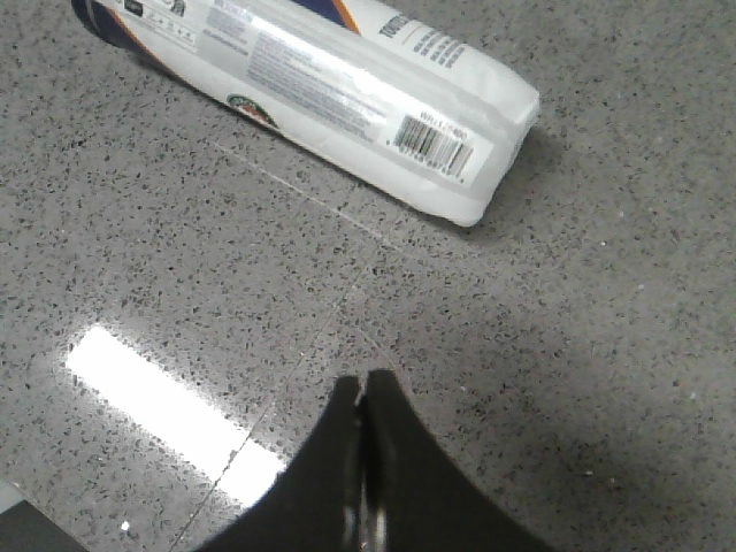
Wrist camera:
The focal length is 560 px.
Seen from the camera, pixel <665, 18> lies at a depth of 32.2 cm.
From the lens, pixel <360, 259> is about 28.7 cm away.
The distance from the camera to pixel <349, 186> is 29.7 cm.
